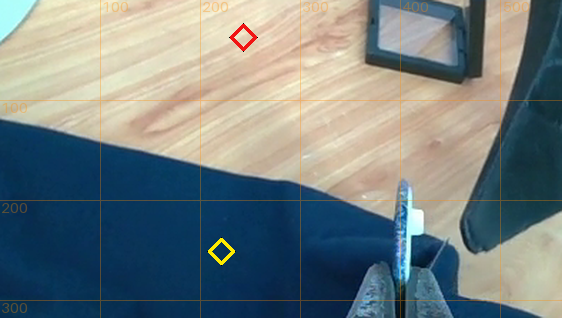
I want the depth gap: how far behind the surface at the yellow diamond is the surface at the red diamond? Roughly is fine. 4 inches.
